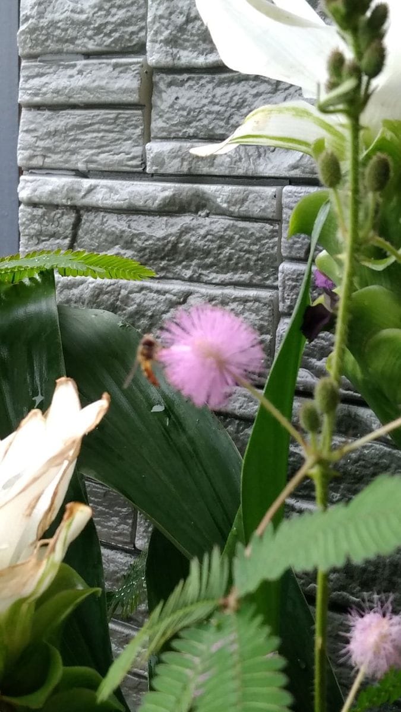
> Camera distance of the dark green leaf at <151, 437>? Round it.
60 cm
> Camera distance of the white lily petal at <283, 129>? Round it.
46 cm
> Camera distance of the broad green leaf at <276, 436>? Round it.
47 cm
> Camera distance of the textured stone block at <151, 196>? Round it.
86 cm
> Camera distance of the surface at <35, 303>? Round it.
61 cm
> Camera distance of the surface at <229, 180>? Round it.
83 cm
